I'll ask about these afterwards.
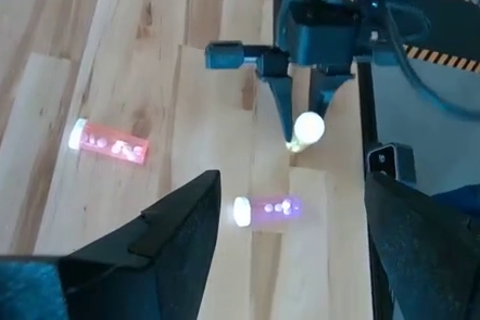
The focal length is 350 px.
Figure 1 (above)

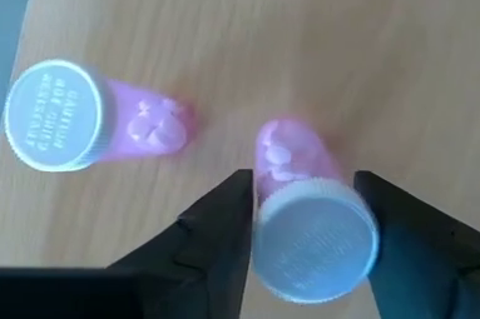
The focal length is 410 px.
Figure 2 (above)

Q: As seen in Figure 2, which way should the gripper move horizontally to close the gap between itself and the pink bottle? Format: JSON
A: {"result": "left"}
